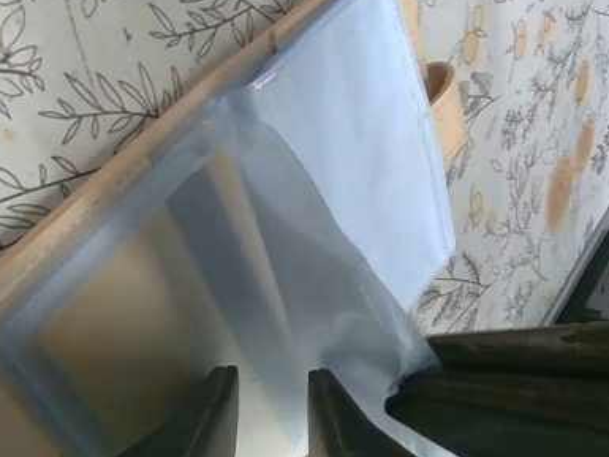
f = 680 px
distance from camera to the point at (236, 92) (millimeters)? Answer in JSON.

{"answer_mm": 145}

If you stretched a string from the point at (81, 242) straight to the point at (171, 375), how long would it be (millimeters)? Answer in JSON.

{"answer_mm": 37}

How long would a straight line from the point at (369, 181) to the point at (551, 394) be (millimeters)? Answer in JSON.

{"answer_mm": 88}

